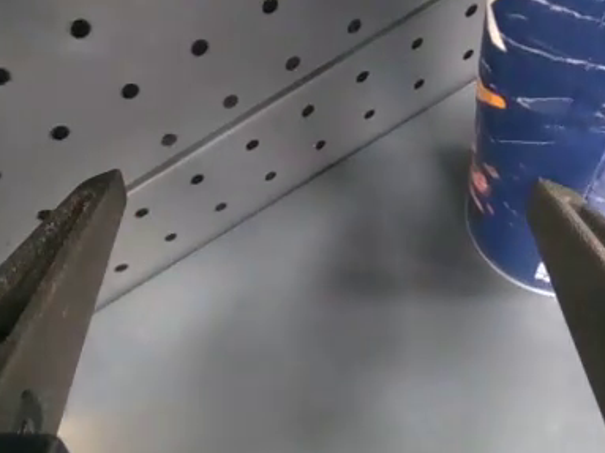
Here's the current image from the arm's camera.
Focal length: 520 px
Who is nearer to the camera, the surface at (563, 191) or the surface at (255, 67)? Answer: The surface at (563, 191)
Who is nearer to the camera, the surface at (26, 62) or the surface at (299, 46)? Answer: The surface at (26, 62)
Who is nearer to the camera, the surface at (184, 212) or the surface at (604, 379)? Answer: The surface at (604, 379)
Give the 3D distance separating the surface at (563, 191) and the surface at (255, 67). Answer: 10.7 centimeters
